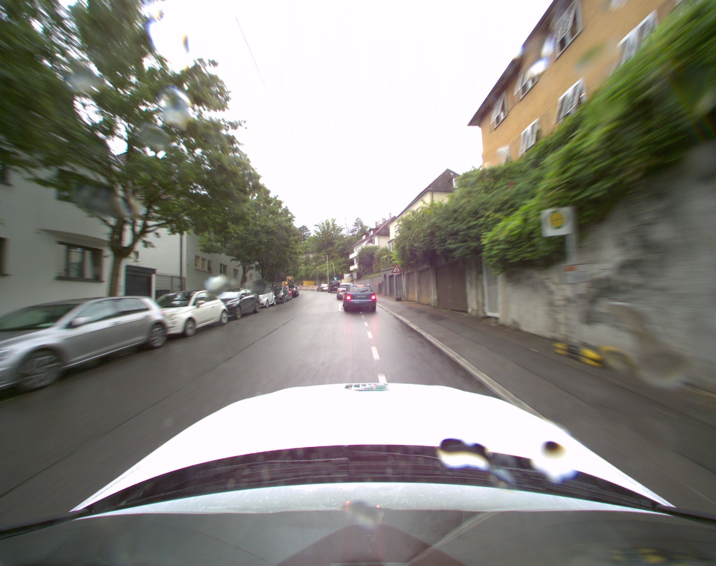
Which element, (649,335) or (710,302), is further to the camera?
(649,335)

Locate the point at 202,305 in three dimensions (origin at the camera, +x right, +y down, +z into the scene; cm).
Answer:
(-572, 85, 952)

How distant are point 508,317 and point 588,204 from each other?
3.58 m

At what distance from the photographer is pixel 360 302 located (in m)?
13.5

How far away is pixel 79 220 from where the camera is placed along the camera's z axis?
1087 centimetres

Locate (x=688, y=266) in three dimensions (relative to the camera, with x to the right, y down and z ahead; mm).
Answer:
(4132, -189, 3402)

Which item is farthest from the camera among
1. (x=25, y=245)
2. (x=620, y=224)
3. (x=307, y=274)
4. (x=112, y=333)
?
(x=307, y=274)

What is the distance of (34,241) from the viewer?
9719mm

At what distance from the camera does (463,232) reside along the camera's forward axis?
8.73 metres

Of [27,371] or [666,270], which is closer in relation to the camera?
[666,270]

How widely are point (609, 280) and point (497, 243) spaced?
2850 mm

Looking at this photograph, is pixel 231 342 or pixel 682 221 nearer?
pixel 682 221

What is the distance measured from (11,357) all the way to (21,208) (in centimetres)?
906

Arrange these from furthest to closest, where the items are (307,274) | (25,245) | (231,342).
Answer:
(307,274)
(25,245)
(231,342)

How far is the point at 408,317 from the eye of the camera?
11.1 metres

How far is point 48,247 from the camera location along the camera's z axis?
10.1 metres

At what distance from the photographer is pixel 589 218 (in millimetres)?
4741

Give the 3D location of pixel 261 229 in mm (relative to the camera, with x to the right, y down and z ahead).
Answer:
(-7308, -3710, 19275)

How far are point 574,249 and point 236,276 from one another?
106ft

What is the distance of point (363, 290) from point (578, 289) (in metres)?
9.57

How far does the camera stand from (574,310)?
5058 millimetres

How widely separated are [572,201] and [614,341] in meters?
2.45

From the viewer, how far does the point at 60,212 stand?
1037cm
